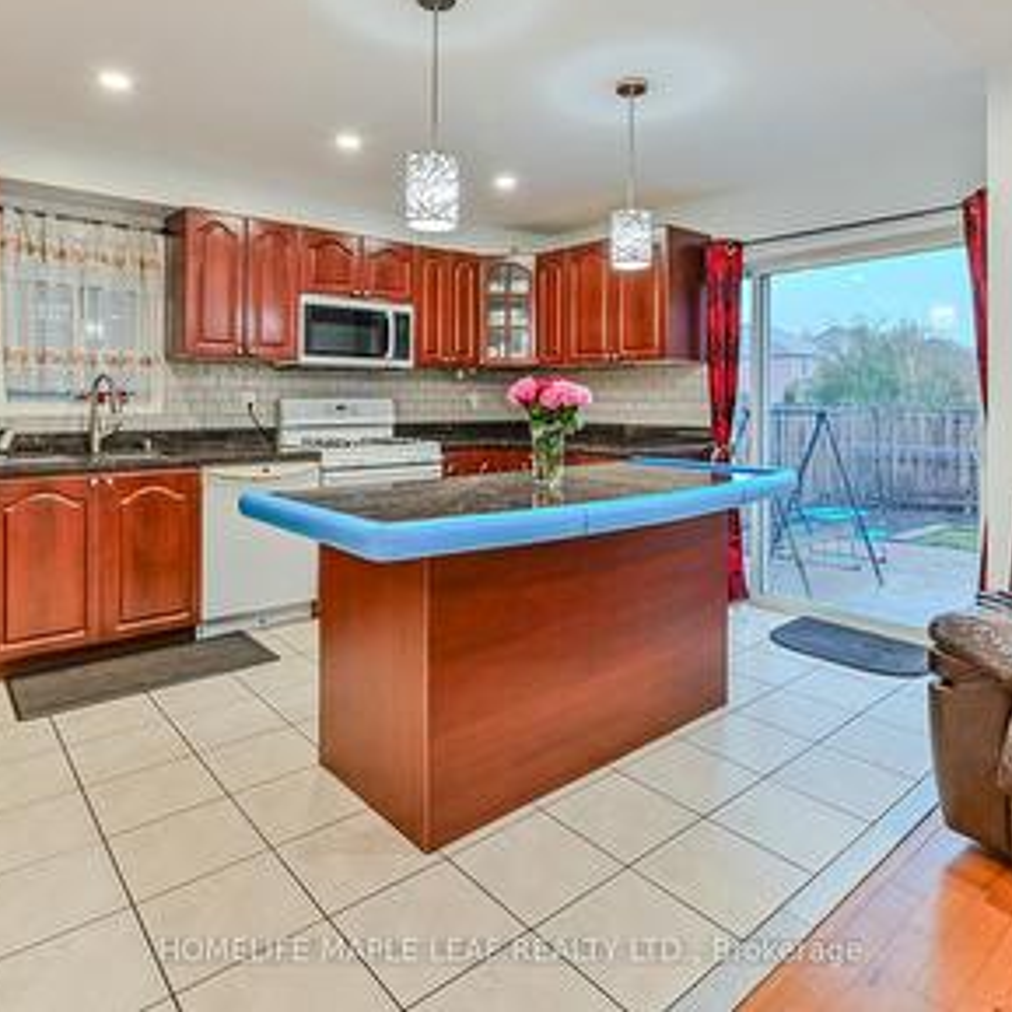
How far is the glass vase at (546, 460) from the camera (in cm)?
275.6
